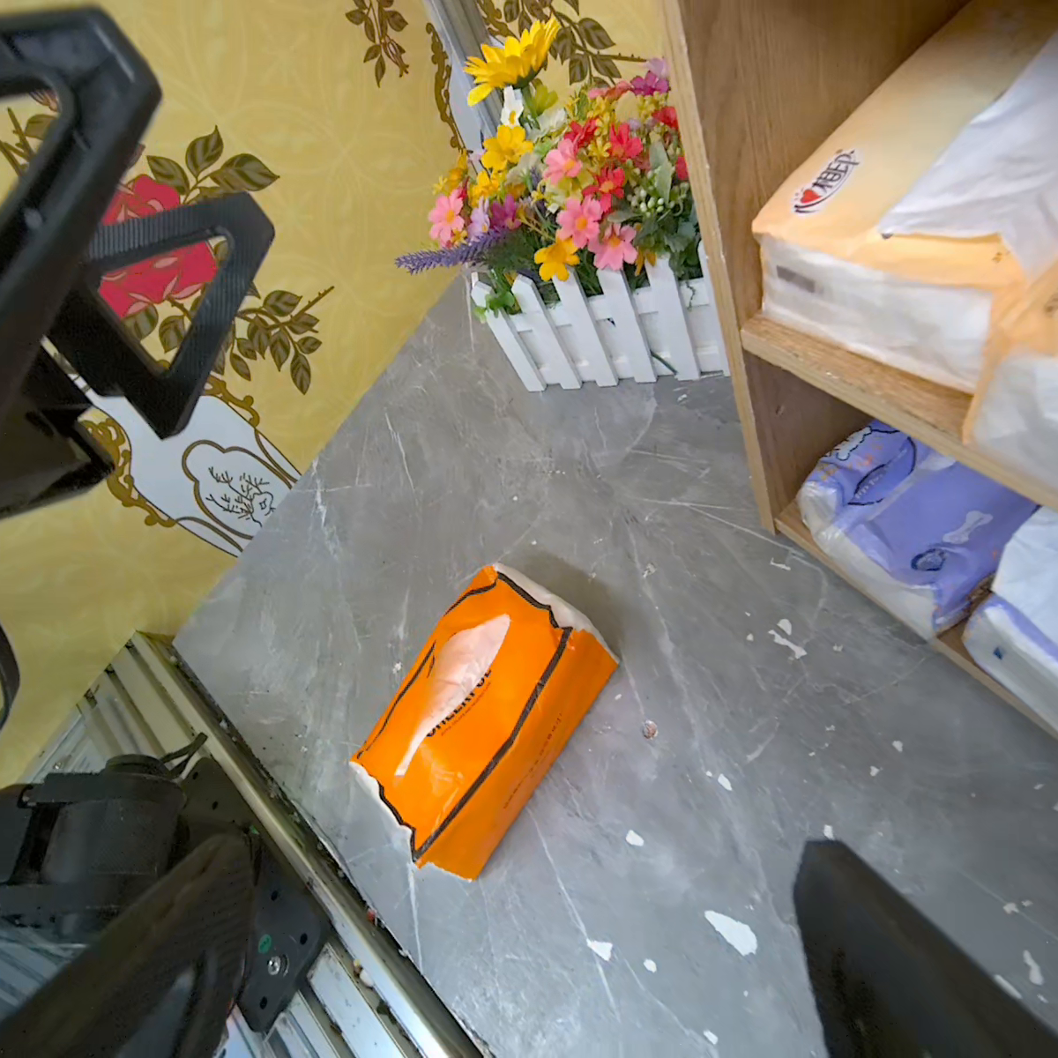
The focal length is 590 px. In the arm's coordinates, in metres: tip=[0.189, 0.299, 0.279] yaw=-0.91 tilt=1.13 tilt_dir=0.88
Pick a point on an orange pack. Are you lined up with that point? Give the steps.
Orange pack: at (482, 715)
Where the gripper would land, going straight down: (743, 954)
Error right in the image ≈ -0.108 m
Error up in the image ≈ 0.102 m
Image right, in the arm's axes = (cos(yaw), sin(yaw)) = (cos(-0.91), sin(-0.91)) = (0.614, -0.790)
Image up, in the arm's axes = (-sin(yaw), cos(yaw)) = (0.790, 0.614)
Move = error right × image right + error up × image up = -0.108 × (0.614, -0.790) + 0.102 × (0.790, 0.614) = (0.014, 0.148) m
Target = tip + move = (0.189, 0.299) + (0.014, 0.148) = (0.203, 0.447) m
Distance to move = √(0.014² + 0.148²) = 0.149 m
Lined up (within 0.02 m)? 0.149 ≥ 0.02, so no
